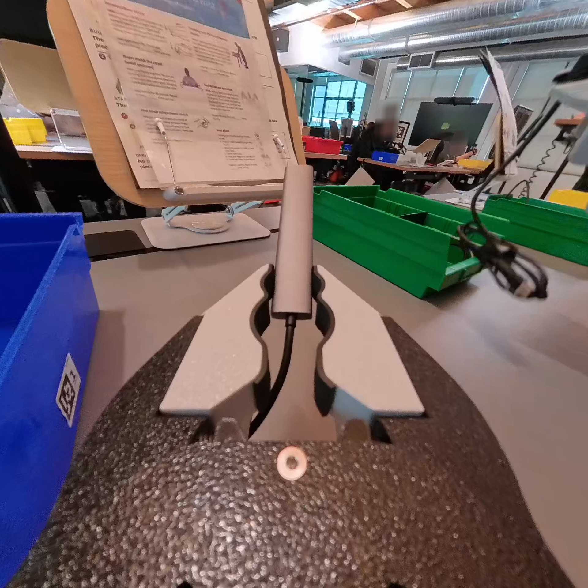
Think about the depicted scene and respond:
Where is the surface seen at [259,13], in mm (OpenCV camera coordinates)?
(-58, -475, 418)

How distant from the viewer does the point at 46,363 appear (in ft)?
0.433

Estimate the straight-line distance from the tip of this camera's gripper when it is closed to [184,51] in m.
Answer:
0.400

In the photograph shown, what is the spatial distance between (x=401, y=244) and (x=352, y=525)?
369 millimetres

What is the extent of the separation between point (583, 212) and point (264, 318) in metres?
1.072

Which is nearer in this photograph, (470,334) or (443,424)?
(443,424)

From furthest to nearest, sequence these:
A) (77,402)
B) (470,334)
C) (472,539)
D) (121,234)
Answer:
(121,234)
(470,334)
(77,402)
(472,539)

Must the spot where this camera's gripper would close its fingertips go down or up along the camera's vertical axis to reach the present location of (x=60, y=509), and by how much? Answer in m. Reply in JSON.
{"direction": "down", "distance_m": 0.055}

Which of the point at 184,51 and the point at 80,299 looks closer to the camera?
the point at 80,299

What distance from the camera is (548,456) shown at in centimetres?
19.2

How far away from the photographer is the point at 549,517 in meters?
0.159

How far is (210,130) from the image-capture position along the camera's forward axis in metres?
0.365

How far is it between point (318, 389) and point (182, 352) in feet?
0.148

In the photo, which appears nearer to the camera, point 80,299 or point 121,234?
point 80,299

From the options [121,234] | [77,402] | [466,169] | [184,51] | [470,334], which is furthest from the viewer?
[466,169]

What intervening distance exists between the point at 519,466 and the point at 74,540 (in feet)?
0.866

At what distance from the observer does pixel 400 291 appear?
1.260ft

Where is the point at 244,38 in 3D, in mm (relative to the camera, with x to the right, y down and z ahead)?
(-80, -411, 396)

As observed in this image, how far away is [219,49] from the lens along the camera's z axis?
0.371 m

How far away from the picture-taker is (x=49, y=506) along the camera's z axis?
0.121 m

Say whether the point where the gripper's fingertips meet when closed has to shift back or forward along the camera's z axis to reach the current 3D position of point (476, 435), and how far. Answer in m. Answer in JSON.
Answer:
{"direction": "back", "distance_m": 0.094}

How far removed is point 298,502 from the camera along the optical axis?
45mm

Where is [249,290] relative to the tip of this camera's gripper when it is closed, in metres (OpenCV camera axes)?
(-0.020, 0.013, -0.042)

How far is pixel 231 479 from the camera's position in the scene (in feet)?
0.156

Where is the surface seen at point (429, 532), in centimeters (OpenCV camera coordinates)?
(2.3, 4.0, 4.1)

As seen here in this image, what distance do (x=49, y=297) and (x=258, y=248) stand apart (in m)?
0.340

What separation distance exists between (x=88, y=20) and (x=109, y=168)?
0.158m
